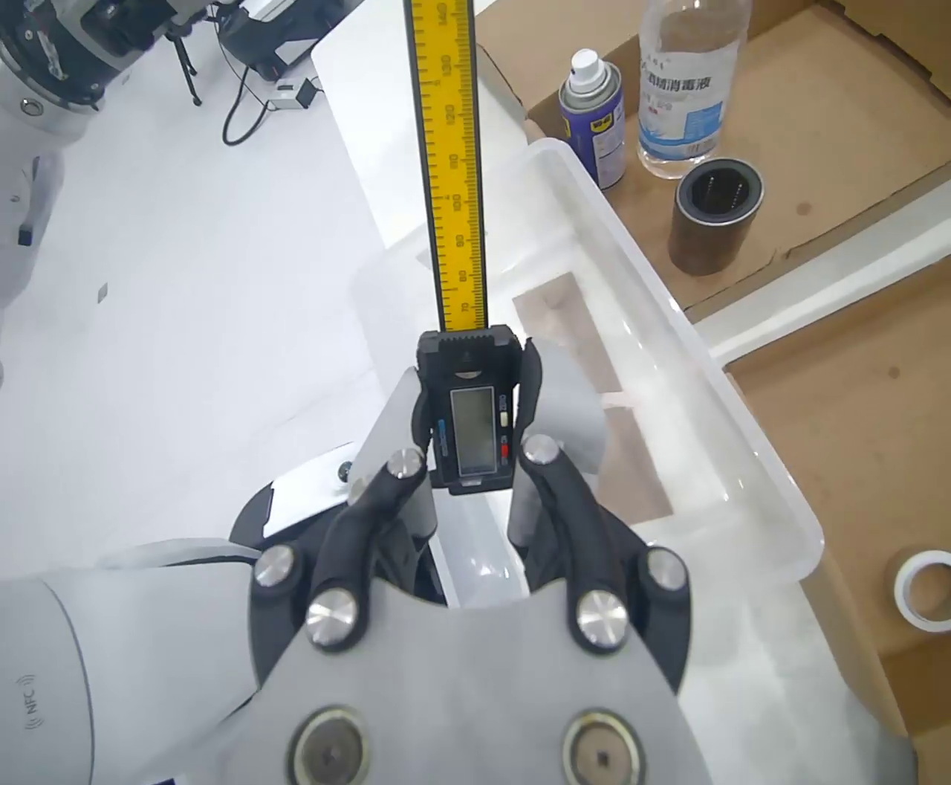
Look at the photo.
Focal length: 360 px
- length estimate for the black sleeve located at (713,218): 8.0 cm
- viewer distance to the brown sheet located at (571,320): 31.2 cm
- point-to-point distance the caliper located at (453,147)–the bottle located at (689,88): 22.3 cm
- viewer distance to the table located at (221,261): 176.7 cm
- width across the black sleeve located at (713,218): 5.2 cm
